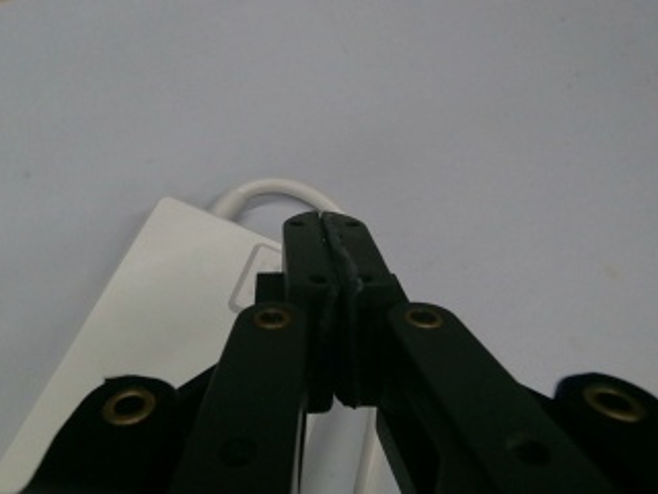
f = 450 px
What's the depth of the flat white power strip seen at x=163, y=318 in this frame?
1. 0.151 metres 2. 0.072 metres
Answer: 1
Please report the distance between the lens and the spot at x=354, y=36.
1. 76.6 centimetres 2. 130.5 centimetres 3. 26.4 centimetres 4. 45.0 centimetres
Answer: 3
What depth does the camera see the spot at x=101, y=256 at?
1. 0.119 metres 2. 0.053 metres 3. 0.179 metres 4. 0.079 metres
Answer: 3
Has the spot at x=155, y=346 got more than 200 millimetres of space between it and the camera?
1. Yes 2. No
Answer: 2
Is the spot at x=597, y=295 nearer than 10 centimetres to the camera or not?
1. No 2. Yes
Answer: 1
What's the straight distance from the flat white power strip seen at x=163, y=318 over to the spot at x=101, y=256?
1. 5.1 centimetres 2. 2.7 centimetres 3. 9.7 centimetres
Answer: 1
